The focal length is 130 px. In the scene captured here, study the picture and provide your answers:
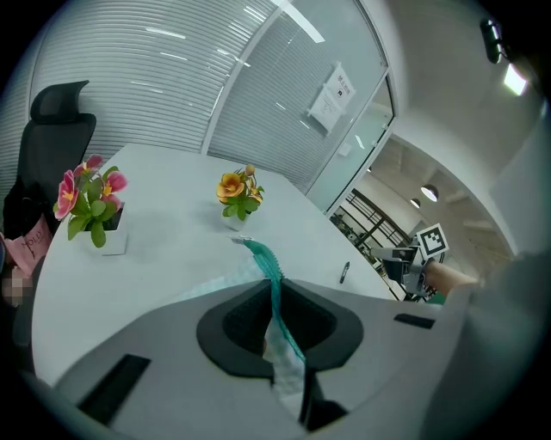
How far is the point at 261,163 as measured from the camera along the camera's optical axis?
87.2cm

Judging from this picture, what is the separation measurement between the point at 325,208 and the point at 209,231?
6.997 feet

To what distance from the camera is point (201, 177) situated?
0.432m

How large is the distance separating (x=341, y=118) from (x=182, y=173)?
1.266m

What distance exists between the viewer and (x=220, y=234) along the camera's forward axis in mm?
291

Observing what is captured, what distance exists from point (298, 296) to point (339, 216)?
3070mm

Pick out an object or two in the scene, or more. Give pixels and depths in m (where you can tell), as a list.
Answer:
- teal zipper (258, 256)
- black pen (343, 273): 0.383 m

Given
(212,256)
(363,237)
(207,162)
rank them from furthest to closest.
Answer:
(363,237), (207,162), (212,256)

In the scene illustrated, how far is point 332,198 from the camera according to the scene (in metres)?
2.053

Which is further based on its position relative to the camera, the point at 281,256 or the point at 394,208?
the point at 394,208

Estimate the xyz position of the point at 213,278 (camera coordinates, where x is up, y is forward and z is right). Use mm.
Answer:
(-107, 206, -106)

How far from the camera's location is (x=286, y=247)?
1.188ft

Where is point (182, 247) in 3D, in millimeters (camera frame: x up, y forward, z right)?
(-59, 217, -175)

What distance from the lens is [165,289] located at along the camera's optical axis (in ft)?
0.491

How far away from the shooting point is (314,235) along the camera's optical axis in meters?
0.493

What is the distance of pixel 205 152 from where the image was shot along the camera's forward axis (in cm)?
61.0

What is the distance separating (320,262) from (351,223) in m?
2.701

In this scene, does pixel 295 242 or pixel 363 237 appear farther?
pixel 363 237
